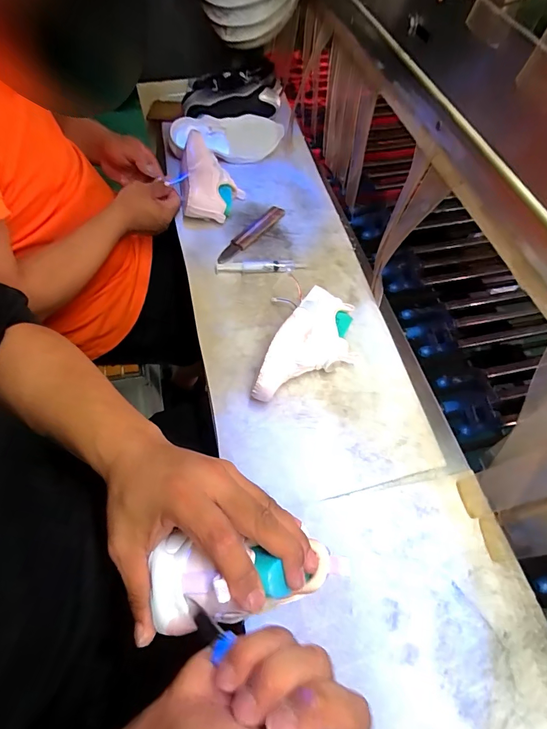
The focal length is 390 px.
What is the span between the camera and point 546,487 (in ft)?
1.20

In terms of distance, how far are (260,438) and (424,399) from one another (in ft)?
0.75

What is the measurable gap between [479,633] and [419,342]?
402mm

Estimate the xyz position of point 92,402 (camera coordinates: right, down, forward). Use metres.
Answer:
(-0.150, 0.033, 0.322)

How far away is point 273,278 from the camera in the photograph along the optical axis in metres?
0.64

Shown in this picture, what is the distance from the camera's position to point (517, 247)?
38.4 centimetres

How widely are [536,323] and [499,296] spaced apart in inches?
2.84

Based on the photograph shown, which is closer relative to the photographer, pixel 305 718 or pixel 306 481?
pixel 305 718

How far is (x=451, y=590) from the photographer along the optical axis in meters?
0.39

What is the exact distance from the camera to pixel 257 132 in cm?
81.7

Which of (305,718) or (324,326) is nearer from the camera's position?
(305,718)

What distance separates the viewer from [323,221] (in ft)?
2.37

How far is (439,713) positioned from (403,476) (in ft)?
0.72

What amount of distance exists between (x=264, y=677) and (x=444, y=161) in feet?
1.70

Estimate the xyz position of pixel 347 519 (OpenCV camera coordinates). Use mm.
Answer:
(83, 175, 430)

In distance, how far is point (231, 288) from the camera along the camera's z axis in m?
0.63

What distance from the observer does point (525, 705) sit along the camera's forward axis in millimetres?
338

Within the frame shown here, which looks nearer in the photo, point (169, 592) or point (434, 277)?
point (169, 592)

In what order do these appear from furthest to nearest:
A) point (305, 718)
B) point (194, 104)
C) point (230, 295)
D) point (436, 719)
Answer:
point (194, 104) > point (230, 295) > point (436, 719) > point (305, 718)

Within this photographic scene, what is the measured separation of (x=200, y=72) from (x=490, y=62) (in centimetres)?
72.7

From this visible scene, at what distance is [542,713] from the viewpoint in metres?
0.34

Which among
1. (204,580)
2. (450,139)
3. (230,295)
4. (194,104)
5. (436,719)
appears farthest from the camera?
(194,104)

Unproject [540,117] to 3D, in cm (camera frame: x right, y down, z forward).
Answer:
(21.1, -19.3, 33.7)
